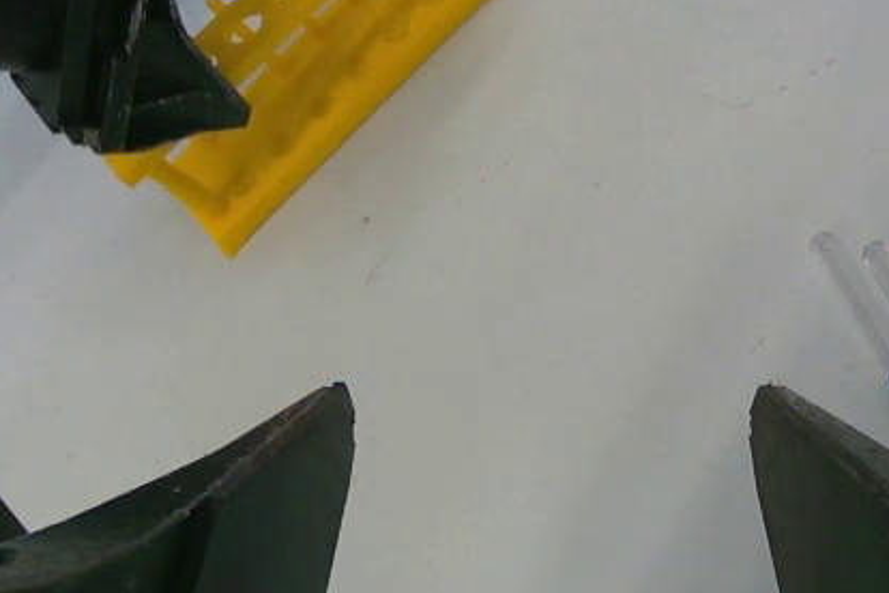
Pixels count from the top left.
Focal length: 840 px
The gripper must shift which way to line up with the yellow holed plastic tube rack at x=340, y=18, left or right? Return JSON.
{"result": "left"}
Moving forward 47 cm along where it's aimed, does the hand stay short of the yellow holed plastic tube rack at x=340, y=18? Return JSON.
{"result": false}
